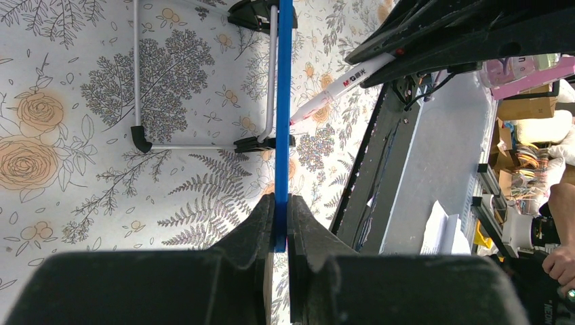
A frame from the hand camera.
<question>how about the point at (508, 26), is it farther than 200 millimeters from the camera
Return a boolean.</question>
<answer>false</answer>
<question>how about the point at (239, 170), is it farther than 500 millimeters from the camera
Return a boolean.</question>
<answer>false</answer>
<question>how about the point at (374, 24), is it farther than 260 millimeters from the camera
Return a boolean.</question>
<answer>true</answer>
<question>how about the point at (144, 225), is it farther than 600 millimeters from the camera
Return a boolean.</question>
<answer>false</answer>
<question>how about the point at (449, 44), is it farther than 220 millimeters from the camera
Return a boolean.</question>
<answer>false</answer>
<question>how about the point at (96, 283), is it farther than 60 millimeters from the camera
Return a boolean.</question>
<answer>false</answer>
